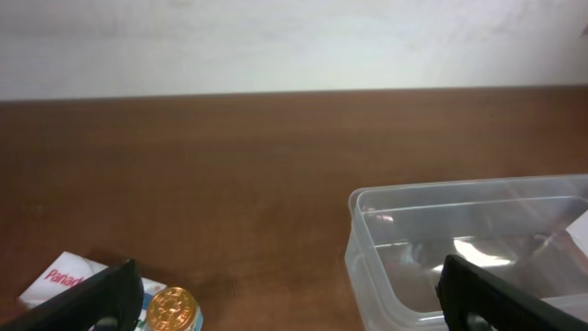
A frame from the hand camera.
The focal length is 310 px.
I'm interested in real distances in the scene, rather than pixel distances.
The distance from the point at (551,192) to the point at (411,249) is 17.4 cm.
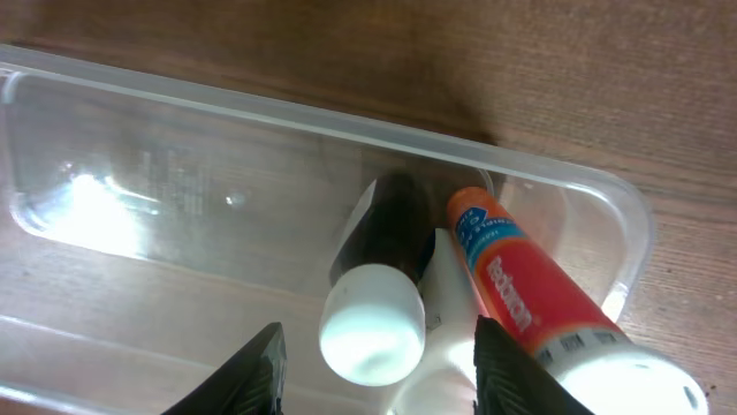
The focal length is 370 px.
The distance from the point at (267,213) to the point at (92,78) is 12.2 cm.
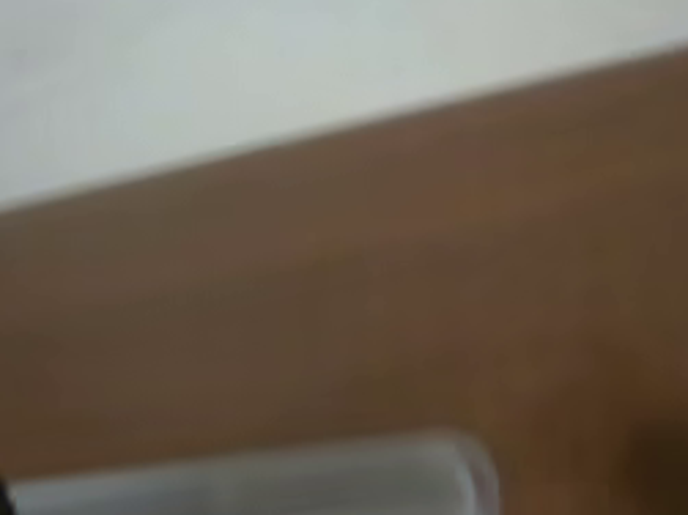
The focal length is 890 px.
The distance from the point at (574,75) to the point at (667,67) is 6.6 cm.
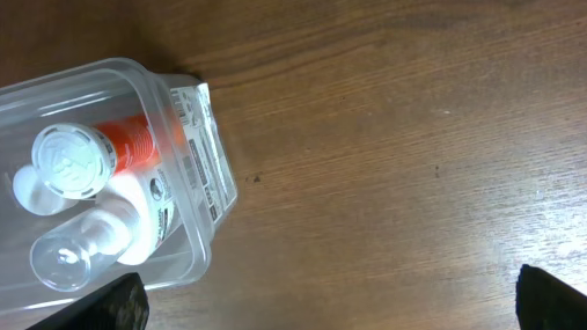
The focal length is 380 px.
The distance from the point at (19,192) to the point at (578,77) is 35.2 cm.
